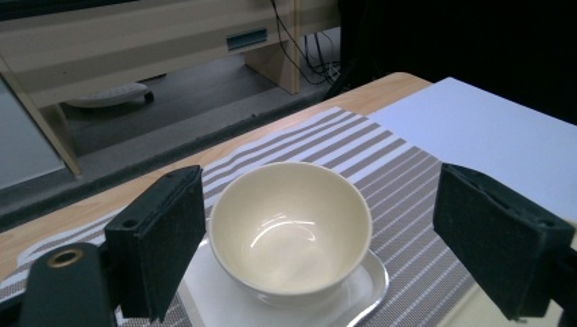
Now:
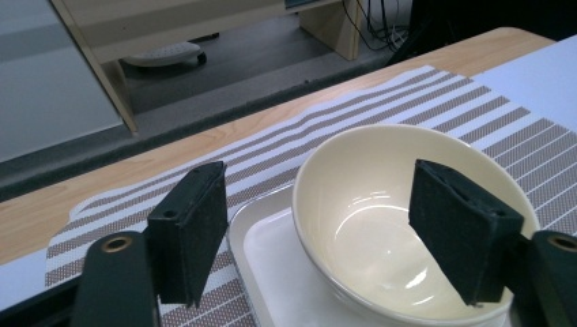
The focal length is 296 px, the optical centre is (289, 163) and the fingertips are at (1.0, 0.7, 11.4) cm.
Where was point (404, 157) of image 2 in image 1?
[300, 186]
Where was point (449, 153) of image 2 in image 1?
[332, 183]
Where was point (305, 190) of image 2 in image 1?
[220, 220]
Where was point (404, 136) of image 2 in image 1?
[300, 171]
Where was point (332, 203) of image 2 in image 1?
[245, 227]
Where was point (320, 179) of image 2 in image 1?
[233, 210]
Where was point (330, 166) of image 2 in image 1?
[240, 198]
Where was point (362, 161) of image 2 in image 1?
[268, 191]
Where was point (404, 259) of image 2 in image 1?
[304, 260]
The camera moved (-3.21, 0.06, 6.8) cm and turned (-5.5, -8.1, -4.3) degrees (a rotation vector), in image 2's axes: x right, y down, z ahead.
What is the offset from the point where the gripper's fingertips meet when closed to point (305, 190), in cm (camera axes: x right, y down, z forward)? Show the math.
Same point in image 1: (220, 220)
Lens distortion: small
With the camera's turn undone = (220, 220) rotated by (5.5, 8.1, 4.3) degrees = (261, 186)
Shift in x = 261 - 305 = -44 px
Pixels from centre = 261 - 289 = -28 px
Depth = (focal length * move right - pixels from centre * move ahead) / shift = (296 * (-3.21) - (-28) * 6.8) / (-44) = (-950.16 - (-190.4)) / (-44) = -759.76 / (-44) = 17.3 cm
Right of the camera = (x - centre x) * depth / focal length = (305 - 289) * 17.3 / 296 = 0.9 cm
Down from the camera = (y - centre y) * depth / focal length = (190 - 163) * 17.3 / 296 = 1.6 cm
Offset = (right, down, depth) - fingertips = (0.9, 1.6, 17.3) - (1.0, 0.7, 11.4) = (-0.1, 0.9, 5.9) cm
Between the fingers? no
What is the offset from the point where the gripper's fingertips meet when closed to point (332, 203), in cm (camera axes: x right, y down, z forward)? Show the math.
Same point in image 1: (245, 227)
Lens distortion: small
With the camera's turn undone = (245, 227) rotated by (5.5, 8.1, 4.3) degrees = (284, 195)
Shift in x = 284 - 332 = -48 px
Pixels from centre = 284 - 289 = -5 px
Depth = (focal length * move right - pixels from centre * move ahead) / shift = (296 * (-3.21) - (-5) * 6.8) / (-48) = (-950.16 - (-34)) / (-48) = -916.16 / (-48) = 19.1 cm
Right of the camera = (x - centre x) * depth / focal length = (332 - 289) * 19.1 / 296 = 2.8 cm
Down from the camera = (y - centre y) * depth / focal length = (203 - 163) * 19.1 / 296 = 2.6 cm
Offset = (right, down, depth) - fingertips = (2.8, 2.6, 19.1) - (1.0, 0.7, 11.4) = (1.8, 1.9, 7.7) cm
Between the fingers? no
